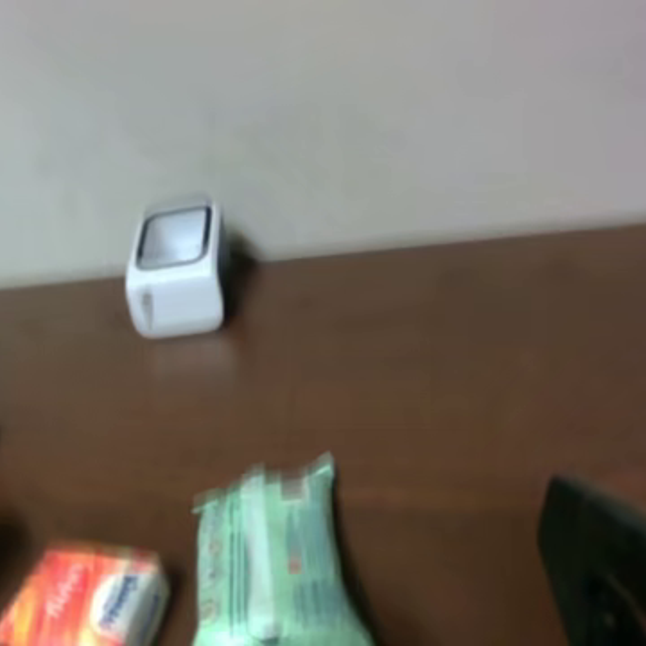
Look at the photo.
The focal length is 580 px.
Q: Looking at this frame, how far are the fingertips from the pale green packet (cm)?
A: 19 centimeters.
